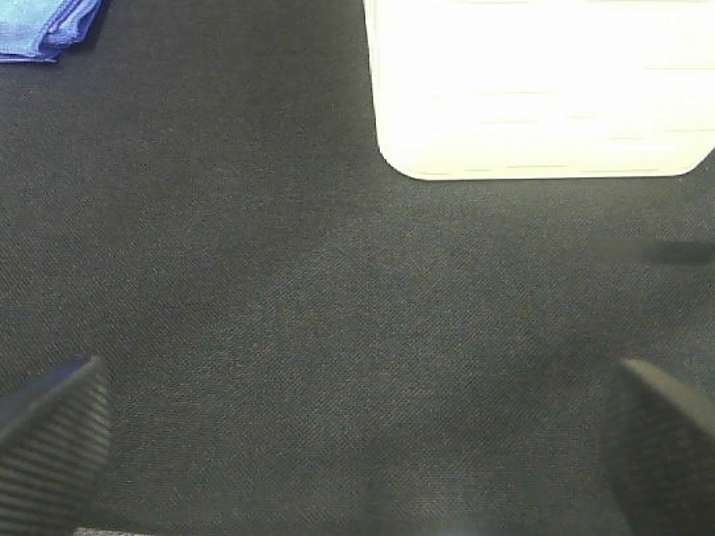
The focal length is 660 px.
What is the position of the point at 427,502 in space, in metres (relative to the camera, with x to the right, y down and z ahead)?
(0.033, 0.110, 0.315)

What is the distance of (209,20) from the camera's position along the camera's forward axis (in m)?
0.48

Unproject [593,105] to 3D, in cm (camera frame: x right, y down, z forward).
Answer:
(12.6, -8.7, 35.0)

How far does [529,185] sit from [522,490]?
0.18 meters

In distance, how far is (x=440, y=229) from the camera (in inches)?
15.48

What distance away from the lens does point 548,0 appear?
0.934ft

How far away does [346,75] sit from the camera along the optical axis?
1.505 ft

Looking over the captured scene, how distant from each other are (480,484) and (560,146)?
0.19 metres

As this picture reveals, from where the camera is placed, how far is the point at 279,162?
416 mm

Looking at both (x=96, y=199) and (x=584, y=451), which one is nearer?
(x=584, y=451)

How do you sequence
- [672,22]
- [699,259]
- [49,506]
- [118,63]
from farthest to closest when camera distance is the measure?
[118,63] > [699,259] > [672,22] > [49,506]

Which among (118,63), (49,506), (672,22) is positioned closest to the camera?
(49,506)

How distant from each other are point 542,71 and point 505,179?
9.7 centimetres

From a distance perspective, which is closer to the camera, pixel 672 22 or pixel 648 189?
pixel 672 22

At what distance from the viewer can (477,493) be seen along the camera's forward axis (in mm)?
318

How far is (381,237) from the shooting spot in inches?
15.33

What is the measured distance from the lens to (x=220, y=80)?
1.483 ft

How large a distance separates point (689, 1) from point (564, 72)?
0.06 metres

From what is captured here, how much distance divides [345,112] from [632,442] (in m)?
0.37

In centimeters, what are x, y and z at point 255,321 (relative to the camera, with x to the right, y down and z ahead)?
(-5.5, 2.9, 35.9)

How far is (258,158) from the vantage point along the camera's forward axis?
1.370 ft

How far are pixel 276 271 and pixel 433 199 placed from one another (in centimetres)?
10.7
